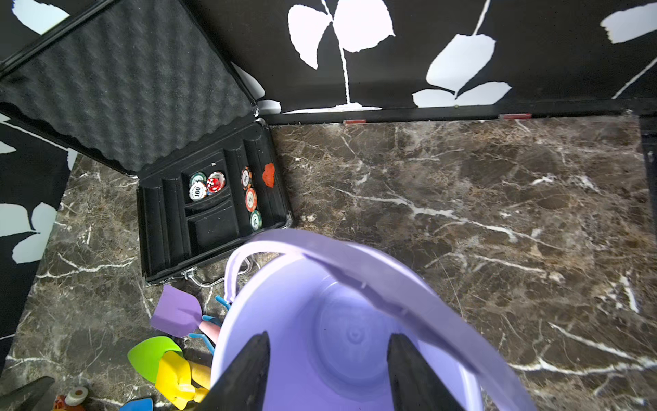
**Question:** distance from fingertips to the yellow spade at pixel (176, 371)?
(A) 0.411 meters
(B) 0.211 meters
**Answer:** A

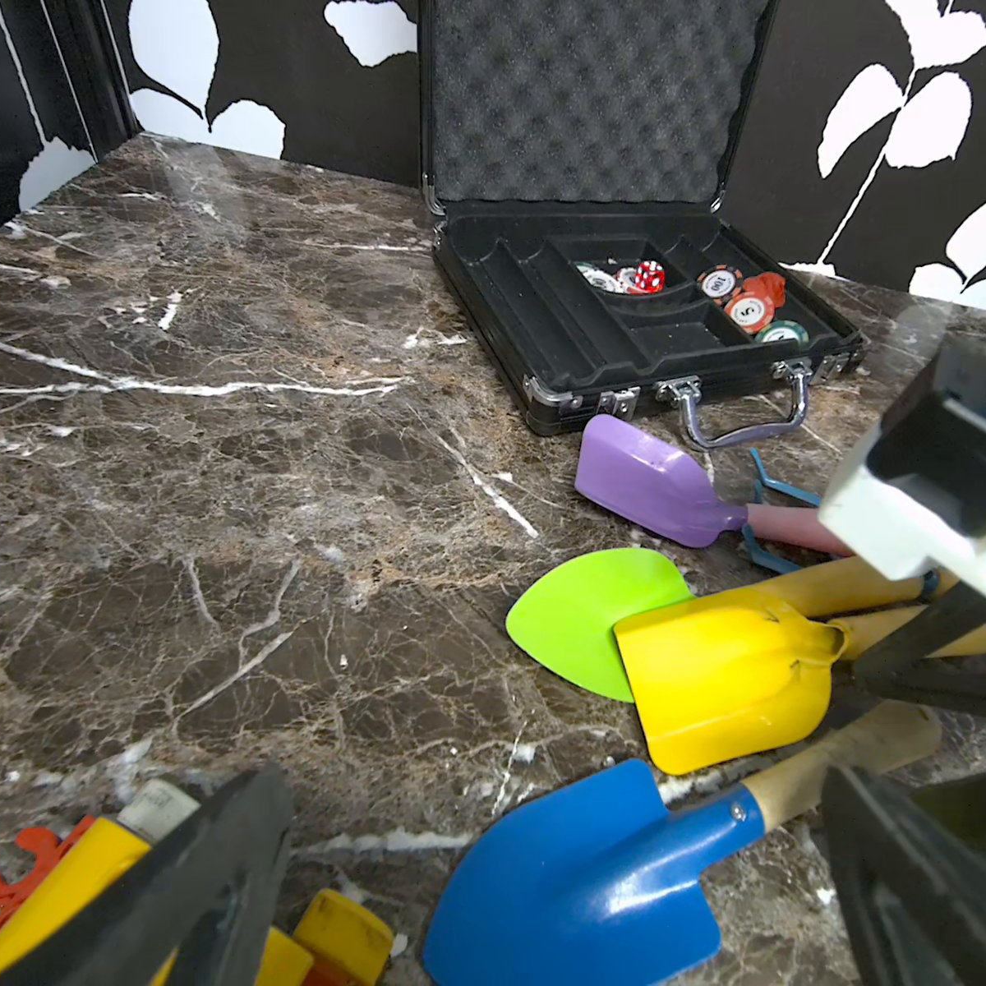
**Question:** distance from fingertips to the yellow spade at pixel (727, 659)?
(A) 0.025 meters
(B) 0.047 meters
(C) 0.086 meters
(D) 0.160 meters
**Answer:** D

